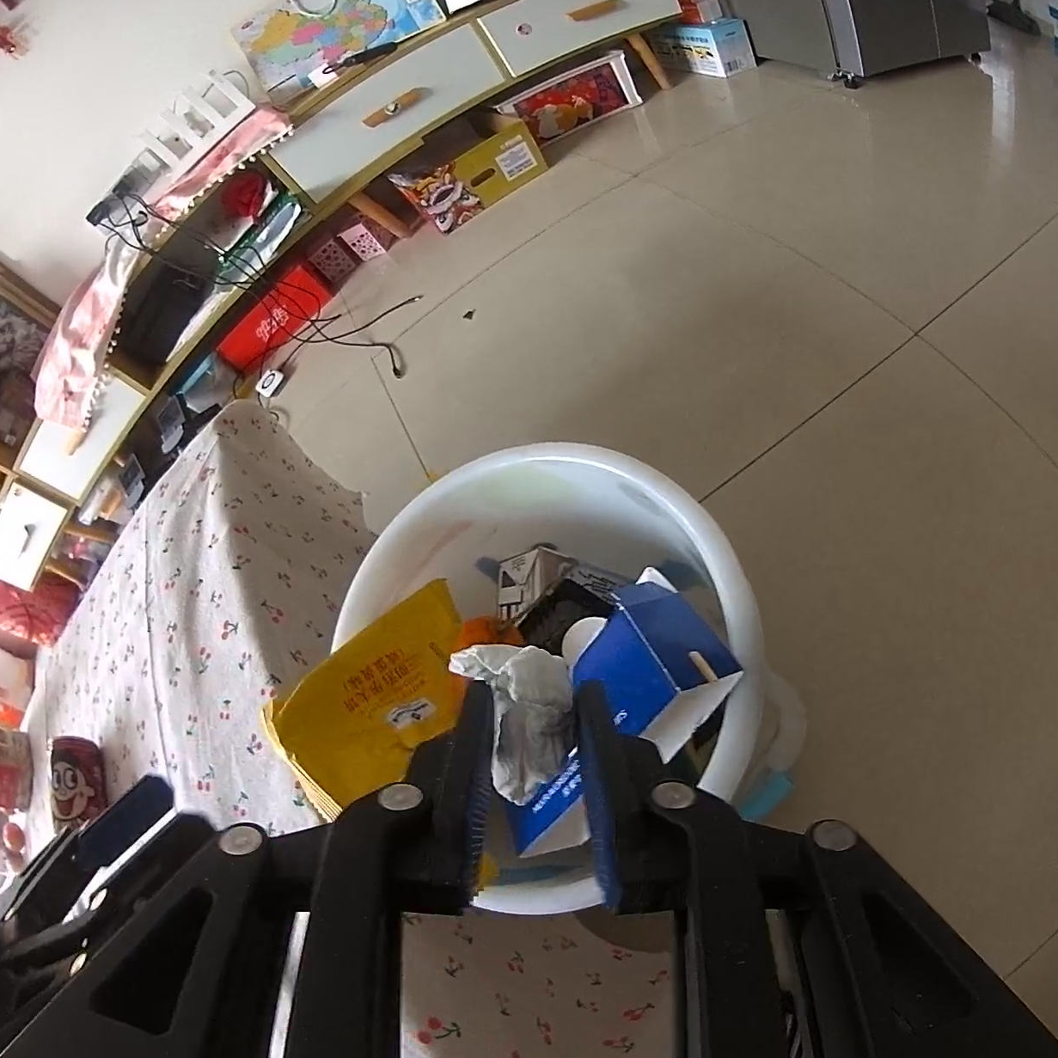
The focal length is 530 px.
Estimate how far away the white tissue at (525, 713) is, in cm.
12.3
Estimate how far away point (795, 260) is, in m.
0.568
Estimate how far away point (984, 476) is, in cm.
38.9
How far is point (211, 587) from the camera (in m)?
0.292
